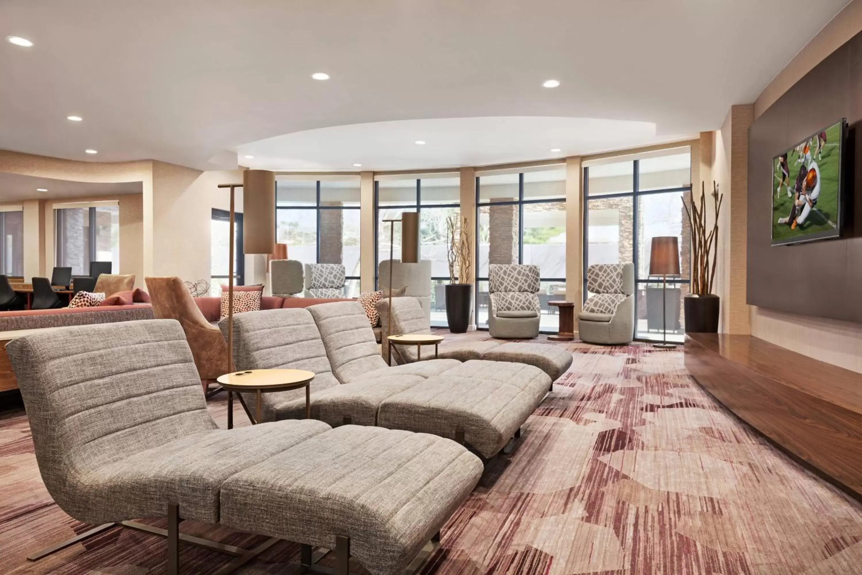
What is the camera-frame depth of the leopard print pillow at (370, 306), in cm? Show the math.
Edge pixels: (373, 291), (373, 327)
True span across the line of sight ≈ 35.9 cm
Apparent span = 327 - 291 = 36 px
Focal length ≈ 570 px
Distance = focal length · true span / apparent span = 570 · 35.9 / 36 = 568.4 cm
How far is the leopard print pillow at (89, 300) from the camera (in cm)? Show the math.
Edge pixels: (70, 301), (105, 298)
True span across the line of sight ≈ 36.4 cm
Apparent span = √((105 - 70)² + (301 - 298)²) = 35 px
Distance = focal length · true span / apparent span = 570 · 36.4 / 35 = 592.8 cm
